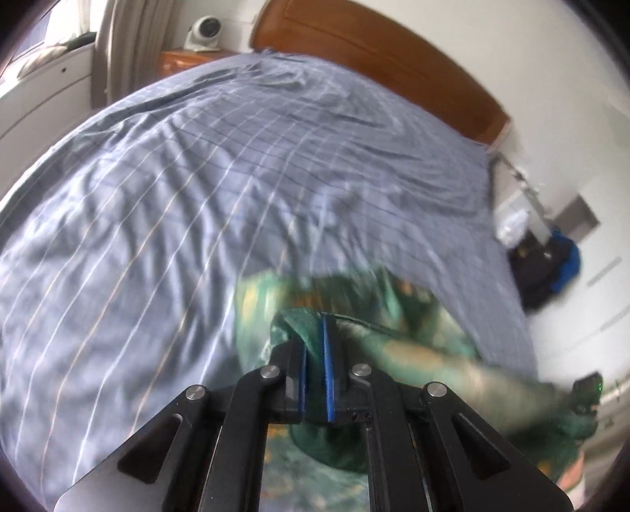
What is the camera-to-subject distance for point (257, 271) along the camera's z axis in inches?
12.88

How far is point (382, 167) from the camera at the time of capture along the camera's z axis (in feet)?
2.314

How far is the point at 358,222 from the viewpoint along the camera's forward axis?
1.603 feet

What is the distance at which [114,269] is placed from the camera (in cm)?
23.5

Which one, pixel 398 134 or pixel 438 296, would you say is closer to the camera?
pixel 438 296

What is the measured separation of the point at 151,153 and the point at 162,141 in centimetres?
4.1

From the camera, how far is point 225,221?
1.136 feet

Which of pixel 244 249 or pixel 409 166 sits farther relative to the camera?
pixel 409 166

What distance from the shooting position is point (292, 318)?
4.54 inches

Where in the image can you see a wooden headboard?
[377,54]

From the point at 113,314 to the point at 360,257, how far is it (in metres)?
0.395

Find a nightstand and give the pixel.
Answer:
(185, 61)

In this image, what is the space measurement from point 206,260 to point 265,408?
278mm

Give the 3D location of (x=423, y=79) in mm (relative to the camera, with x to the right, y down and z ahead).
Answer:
(683, -1130, 1081)

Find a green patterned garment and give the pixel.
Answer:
(397, 326)

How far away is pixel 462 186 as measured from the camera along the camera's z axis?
3.546 ft

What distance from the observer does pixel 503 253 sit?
0.901m

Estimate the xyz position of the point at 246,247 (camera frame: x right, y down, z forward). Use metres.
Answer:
(-0.095, -0.021, 0.339)

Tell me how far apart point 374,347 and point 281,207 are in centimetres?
33.5

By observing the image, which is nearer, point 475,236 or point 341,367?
point 341,367

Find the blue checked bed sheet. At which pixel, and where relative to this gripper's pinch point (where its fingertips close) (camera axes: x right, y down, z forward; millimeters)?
(197, 204), offset (-178, -123, 209)
